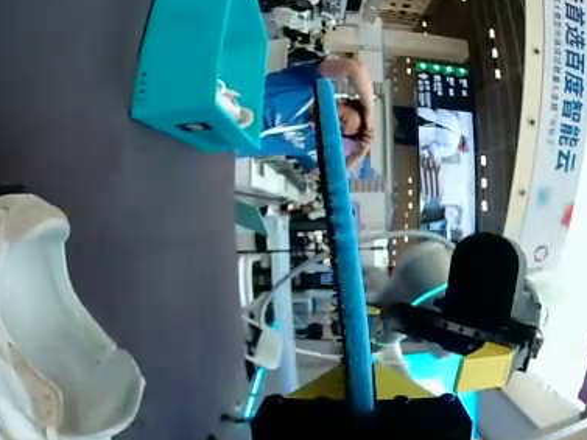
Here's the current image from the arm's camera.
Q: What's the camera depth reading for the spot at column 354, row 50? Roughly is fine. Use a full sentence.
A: Seen from the camera, the spot at column 354, row 50 lies at a depth of 7.2 meters.
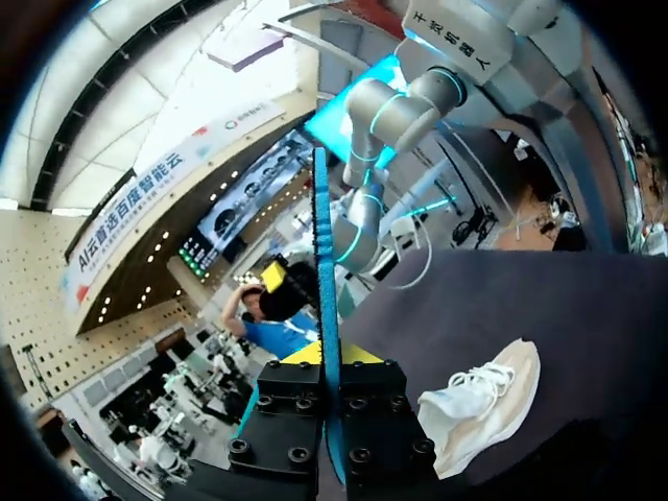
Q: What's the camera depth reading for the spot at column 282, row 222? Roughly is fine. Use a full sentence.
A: Seen from the camera, the spot at column 282, row 222 lies at a depth of 6.7 meters.
